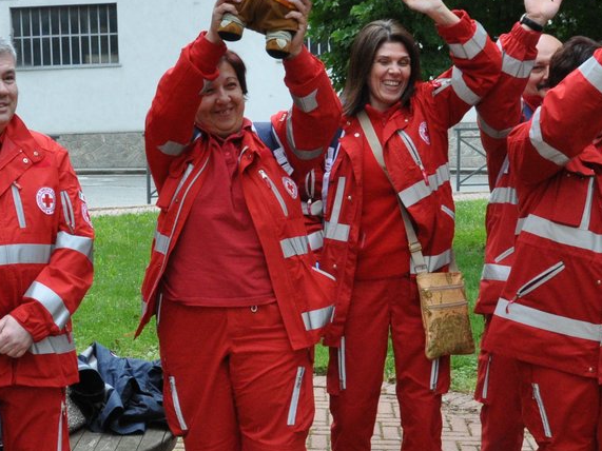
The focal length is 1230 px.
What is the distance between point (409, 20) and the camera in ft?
36.0

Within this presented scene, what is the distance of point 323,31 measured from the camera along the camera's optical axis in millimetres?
11734

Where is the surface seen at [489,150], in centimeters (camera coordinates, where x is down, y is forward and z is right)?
(-29, 492, 74)

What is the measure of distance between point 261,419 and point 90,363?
1.28 m

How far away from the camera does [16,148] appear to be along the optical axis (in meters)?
4.22

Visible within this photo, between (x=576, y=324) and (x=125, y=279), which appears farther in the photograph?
(x=125, y=279)

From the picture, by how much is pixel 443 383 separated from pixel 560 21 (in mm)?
7018

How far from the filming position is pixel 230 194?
4.38m

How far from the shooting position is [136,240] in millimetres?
14181

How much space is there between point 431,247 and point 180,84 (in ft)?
3.87

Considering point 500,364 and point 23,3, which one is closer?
point 500,364

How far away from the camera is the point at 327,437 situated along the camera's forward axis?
6.92 metres

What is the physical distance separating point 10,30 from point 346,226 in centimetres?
2653

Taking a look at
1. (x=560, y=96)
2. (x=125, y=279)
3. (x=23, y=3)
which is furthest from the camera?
(x=23, y=3)

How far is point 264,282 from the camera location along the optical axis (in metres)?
4.30

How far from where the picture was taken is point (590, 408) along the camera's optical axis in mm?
4439

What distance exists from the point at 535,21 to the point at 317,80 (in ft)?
2.89

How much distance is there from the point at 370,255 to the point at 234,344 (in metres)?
0.69

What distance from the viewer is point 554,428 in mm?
4462

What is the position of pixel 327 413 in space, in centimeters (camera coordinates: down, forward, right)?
(114, 739, 16)

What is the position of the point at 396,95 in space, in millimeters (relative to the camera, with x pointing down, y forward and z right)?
(-497, 4767, 364)

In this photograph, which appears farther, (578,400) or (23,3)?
(23,3)

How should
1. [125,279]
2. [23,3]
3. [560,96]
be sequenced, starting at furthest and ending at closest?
1. [23,3]
2. [125,279]
3. [560,96]
